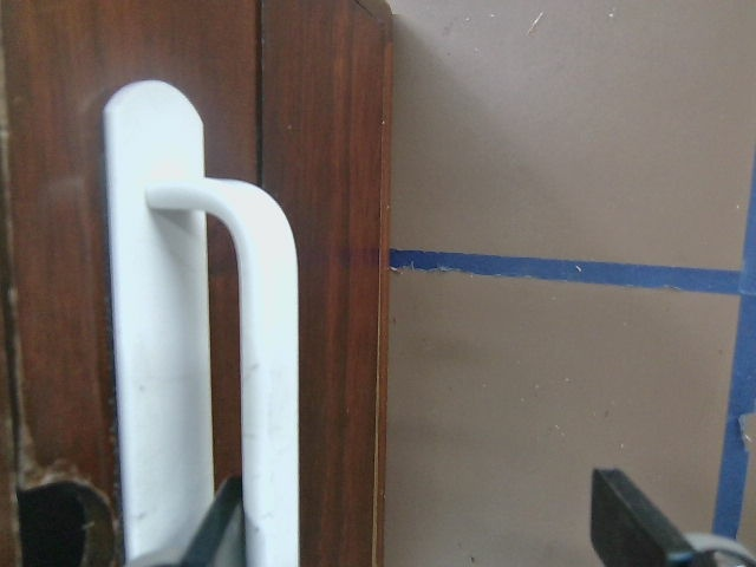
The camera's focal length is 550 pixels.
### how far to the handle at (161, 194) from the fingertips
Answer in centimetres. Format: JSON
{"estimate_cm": 10.7}

